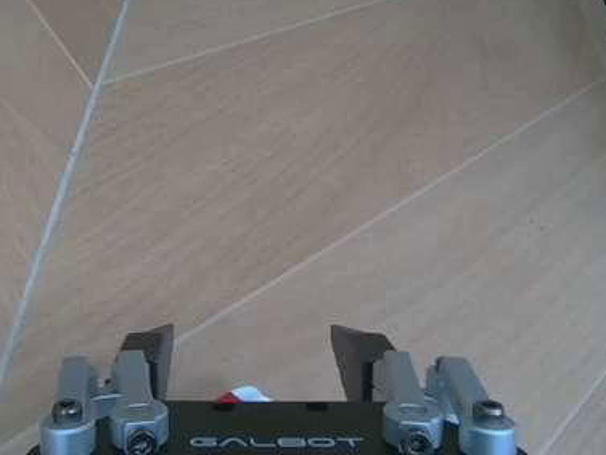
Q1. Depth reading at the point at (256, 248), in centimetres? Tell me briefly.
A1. That's 32.0 centimetres.

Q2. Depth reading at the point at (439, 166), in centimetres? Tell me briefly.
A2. That's 41.4 centimetres.

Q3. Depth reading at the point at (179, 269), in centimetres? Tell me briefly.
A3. That's 29.4 centimetres.

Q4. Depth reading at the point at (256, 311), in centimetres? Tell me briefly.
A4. That's 30.1 centimetres.

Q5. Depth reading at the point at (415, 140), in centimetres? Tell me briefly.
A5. That's 41.8 centimetres.

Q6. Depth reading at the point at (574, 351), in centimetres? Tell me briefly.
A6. That's 37.8 centimetres.

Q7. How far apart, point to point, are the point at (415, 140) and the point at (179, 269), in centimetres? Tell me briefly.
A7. approx 19.5 centimetres

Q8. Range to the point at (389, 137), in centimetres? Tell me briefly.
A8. I'd say 40.9 centimetres.

